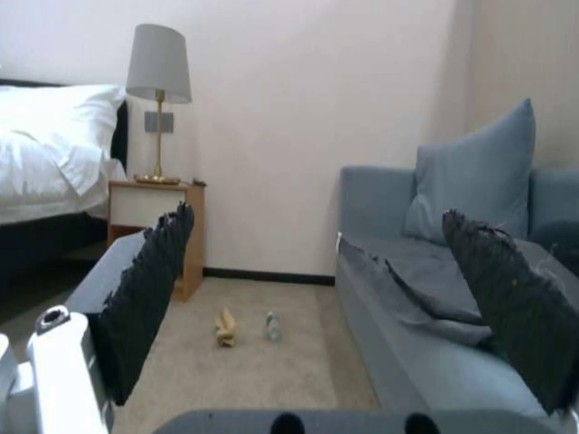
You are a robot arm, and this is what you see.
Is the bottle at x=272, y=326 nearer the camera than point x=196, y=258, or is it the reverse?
The bottle at x=272, y=326
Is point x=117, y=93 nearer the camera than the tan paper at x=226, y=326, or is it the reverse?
The tan paper at x=226, y=326
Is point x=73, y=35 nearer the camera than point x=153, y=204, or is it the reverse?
Point x=153, y=204
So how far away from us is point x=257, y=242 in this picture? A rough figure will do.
About 1.9 meters
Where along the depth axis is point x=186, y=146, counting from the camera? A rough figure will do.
About 1.9 meters
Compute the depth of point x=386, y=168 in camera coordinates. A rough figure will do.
About 1.7 meters
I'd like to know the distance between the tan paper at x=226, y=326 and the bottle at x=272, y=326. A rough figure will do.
About 0.2 meters
